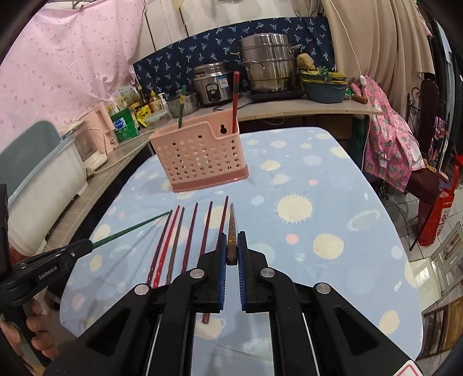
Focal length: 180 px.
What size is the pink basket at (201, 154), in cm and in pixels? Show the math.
True size ≈ 16.2 cm
Opposite edges: (190, 118), (208, 187)
Size in the image = √((208 - 190)² + (187 - 118)²) = 71 px
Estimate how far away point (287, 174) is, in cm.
37.1
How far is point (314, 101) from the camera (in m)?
0.716
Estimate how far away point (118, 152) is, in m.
0.650
